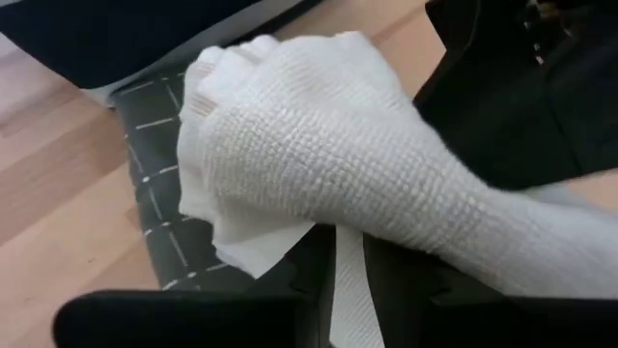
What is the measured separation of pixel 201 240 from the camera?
0.538ft

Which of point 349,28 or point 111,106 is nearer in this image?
point 111,106

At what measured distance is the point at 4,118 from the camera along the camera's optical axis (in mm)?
204

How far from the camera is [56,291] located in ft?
0.542

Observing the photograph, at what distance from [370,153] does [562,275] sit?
2.16 inches

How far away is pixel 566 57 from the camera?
0.076 m

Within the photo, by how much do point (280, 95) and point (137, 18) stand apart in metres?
0.128

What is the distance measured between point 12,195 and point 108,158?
0.180ft

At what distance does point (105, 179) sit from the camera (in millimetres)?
194

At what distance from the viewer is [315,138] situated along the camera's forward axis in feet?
0.262

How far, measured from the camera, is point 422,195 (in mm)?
74

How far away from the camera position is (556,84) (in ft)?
0.244

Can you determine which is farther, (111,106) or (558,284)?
(111,106)

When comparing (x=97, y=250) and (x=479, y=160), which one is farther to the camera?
(x=97, y=250)

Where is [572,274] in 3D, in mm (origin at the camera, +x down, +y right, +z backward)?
(23, 63, -75)

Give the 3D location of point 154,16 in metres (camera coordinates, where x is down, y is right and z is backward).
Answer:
(-0.087, -0.085, -0.169)

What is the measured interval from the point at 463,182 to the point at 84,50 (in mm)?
187
